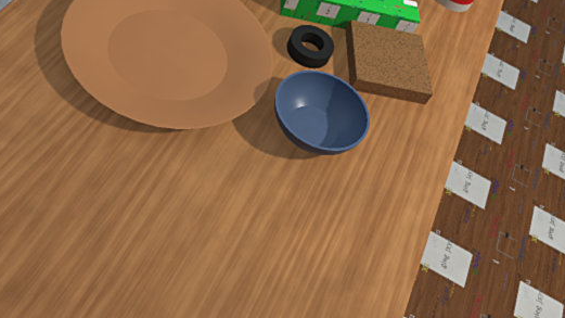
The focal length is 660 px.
Estimate how far from the lens the plate at column 166, row 49 is. Use millimetres. Format: JSON
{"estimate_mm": 787}

Estimate how far from the lens the bowl at column 321, row 113 is. Use millimetres. Format: JSON
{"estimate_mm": 804}

Estimate how far from the lens the spot at column 415, row 71 is. Use millimetres. Format: JSON
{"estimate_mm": 869}

